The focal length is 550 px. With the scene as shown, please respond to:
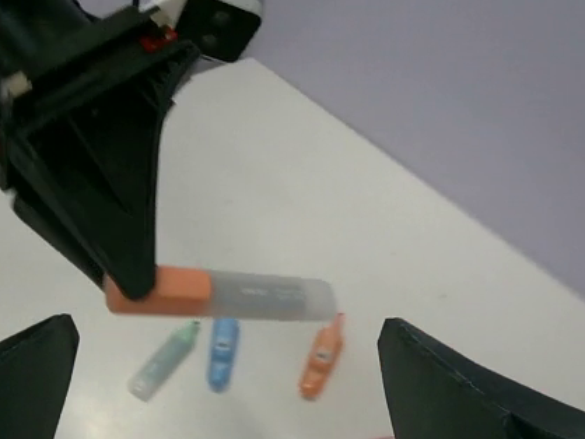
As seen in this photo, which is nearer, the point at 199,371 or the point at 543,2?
the point at 199,371

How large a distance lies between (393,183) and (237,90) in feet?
1.04

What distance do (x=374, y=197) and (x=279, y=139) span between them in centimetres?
17.9

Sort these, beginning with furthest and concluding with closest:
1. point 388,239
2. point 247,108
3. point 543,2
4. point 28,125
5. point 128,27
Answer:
point 247,108 → point 388,239 → point 543,2 → point 128,27 → point 28,125

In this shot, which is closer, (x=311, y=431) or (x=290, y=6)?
(x=311, y=431)

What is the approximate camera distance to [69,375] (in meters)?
0.14

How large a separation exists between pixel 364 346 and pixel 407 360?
48.9cm

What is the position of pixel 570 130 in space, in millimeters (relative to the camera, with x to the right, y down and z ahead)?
(308, -98, 643)

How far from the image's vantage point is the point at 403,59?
0.78 m

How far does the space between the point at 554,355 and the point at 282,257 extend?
32.6 centimetres

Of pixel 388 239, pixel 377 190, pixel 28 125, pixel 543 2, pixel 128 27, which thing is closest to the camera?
pixel 28 125

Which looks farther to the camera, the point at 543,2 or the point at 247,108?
the point at 247,108

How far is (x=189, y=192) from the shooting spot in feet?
2.44

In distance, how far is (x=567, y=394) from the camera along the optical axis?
1.924 feet

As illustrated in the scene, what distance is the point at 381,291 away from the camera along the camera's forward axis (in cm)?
65.7

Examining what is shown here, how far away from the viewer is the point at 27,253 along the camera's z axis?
2.093 feet

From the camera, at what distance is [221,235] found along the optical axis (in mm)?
692

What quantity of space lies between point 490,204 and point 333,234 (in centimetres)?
22.1

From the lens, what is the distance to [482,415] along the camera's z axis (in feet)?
0.28

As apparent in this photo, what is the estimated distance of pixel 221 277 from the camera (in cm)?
25.3

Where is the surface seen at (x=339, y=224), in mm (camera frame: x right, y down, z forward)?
(60, 7, 730)

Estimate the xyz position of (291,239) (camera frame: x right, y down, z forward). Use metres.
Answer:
(-0.002, 0.026, 0.701)

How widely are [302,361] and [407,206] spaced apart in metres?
0.29
